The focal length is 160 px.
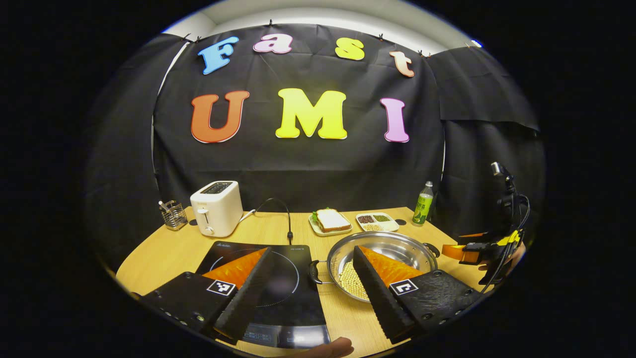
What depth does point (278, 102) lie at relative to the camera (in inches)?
25.90

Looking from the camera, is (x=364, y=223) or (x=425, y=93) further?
(x=425, y=93)

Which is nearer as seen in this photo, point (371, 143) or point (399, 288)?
point (399, 288)

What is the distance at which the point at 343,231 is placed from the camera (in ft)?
1.70

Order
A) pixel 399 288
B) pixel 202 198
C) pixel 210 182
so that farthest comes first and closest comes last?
pixel 210 182, pixel 202 198, pixel 399 288

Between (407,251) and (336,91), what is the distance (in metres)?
0.83

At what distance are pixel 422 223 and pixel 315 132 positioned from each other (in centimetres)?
66.6

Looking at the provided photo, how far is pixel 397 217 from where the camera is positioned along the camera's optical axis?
2.091ft

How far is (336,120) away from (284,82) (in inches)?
13.63

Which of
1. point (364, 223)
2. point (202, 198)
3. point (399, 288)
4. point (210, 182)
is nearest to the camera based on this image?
point (399, 288)

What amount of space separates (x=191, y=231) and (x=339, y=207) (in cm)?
70.4

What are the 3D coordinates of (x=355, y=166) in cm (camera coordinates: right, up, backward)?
(19.3, 8.5, -77.4)

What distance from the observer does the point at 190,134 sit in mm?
579

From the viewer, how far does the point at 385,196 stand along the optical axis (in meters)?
0.82

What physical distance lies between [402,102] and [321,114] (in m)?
0.52

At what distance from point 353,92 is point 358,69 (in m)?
0.20

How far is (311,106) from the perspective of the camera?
69.2 centimetres

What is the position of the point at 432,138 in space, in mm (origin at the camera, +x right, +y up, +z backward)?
(769, 322, -811)

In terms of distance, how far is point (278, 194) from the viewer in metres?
0.76

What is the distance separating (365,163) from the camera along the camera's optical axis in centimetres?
77.9

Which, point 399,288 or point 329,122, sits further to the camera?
point 329,122

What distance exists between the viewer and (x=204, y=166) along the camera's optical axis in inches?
25.24

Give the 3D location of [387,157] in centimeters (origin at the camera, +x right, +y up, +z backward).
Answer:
(38.3, 14.7, -78.9)
